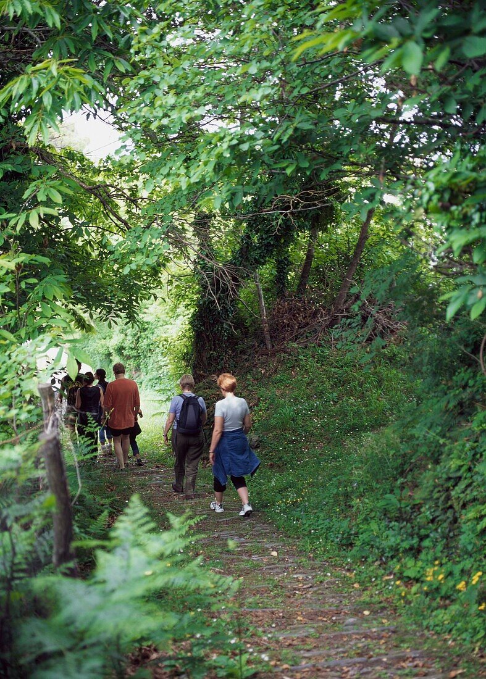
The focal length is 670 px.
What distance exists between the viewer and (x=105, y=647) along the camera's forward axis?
3.32m

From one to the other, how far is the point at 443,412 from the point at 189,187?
3.90m

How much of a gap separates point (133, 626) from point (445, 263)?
4.86 m

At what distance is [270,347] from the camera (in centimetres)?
1731

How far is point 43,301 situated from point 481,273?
4525mm

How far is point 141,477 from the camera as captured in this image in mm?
12812

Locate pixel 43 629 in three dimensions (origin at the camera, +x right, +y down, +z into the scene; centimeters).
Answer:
(-86, 125, 290)

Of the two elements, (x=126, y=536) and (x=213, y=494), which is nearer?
(x=126, y=536)

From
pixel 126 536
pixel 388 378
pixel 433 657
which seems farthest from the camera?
pixel 388 378

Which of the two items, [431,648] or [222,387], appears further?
[222,387]

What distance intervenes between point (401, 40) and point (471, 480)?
14.0 feet

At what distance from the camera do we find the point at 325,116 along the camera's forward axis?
6.64 metres

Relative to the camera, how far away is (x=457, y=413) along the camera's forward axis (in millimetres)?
7156

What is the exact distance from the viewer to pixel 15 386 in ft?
19.6

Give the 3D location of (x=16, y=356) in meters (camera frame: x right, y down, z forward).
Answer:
(-1.97, 0.15, 5.85)

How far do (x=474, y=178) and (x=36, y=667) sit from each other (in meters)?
3.58

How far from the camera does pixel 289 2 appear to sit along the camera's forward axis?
7.52m

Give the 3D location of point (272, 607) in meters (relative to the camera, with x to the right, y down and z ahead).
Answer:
(0.26, 2.32, 5.80)

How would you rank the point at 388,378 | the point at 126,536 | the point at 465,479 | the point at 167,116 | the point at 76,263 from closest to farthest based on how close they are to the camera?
1. the point at 126,536
2. the point at 465,479
3. the point at 167,116
4. the point at 76,263
5. the point at 388,378

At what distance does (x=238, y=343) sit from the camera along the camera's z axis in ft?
57.8

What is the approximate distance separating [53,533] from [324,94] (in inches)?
241

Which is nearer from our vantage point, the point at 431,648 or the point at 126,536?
the point at 126,536

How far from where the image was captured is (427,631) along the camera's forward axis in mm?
5164
